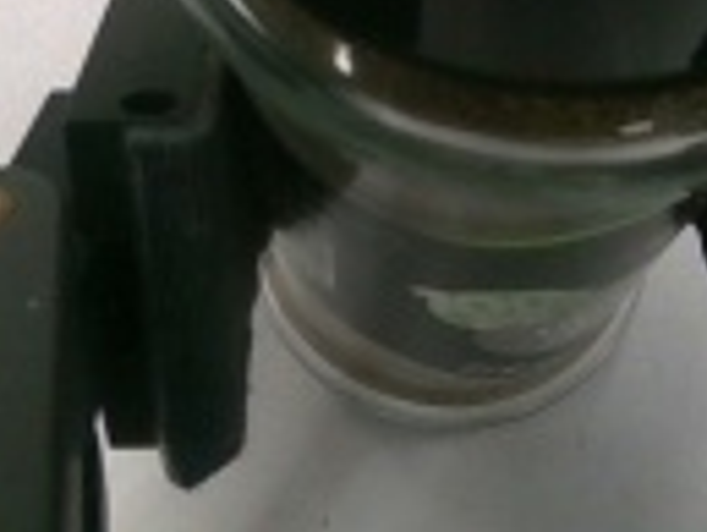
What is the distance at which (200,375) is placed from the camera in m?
0.072

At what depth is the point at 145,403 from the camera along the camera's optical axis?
0.244ft

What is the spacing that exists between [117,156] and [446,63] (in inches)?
0.93

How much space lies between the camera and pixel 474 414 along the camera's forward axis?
124mm

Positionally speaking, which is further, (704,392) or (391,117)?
(704,392)

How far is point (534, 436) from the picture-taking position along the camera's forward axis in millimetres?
127

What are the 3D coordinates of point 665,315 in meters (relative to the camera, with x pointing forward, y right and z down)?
(0.131, 0.034, 0.005)

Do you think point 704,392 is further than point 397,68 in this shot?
Yes

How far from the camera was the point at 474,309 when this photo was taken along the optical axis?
7.9 cm

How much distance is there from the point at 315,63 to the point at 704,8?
0.017 meters

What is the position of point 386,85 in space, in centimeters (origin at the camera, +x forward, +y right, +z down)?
(5.2, 0.1, -0.8)

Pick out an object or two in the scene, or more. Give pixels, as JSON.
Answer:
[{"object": "glass jar", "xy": [474, 227]}]

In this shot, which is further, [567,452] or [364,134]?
[567,452]

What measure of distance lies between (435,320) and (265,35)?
3.5cm

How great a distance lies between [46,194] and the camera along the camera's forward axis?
62 millimetres

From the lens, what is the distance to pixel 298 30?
0.052 m

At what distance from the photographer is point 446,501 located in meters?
0.125
